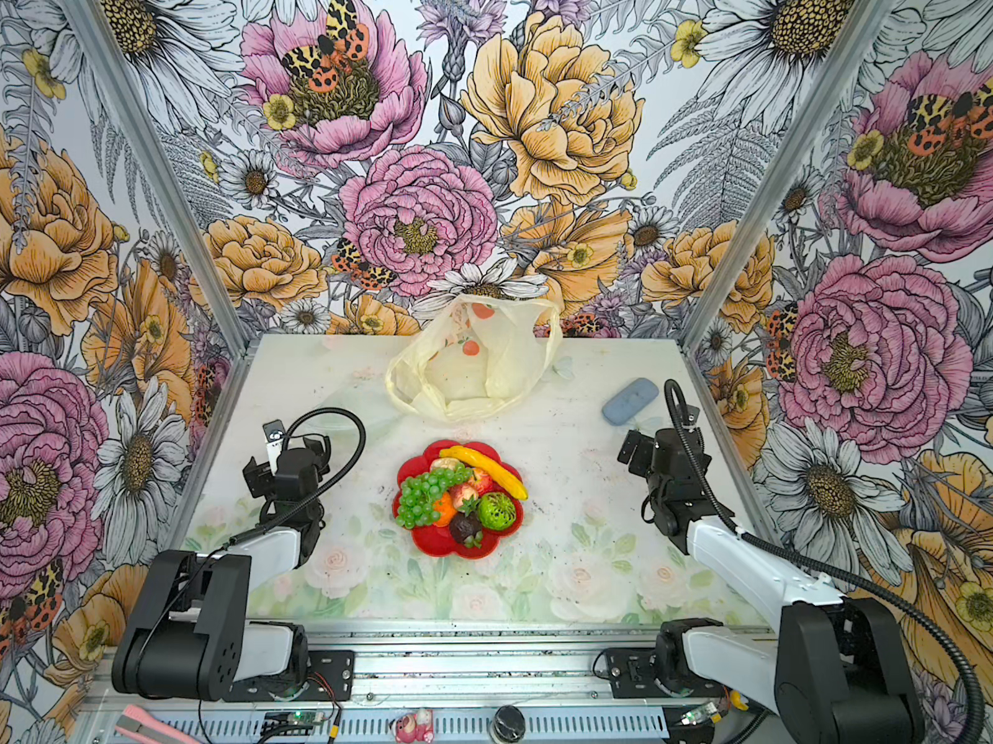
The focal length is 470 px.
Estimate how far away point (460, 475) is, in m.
0.88
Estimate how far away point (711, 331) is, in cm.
119.3
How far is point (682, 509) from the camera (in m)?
0.64
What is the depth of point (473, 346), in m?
1.23
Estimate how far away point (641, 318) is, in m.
1.24
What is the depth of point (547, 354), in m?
1.02
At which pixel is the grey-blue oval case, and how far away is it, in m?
(625, 405), 1.068 m
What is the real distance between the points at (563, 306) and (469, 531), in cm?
63.0
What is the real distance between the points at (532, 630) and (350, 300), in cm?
83.1
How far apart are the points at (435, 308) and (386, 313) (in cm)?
13.1
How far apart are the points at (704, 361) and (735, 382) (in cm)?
14.1
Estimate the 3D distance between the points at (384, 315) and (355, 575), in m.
0.64
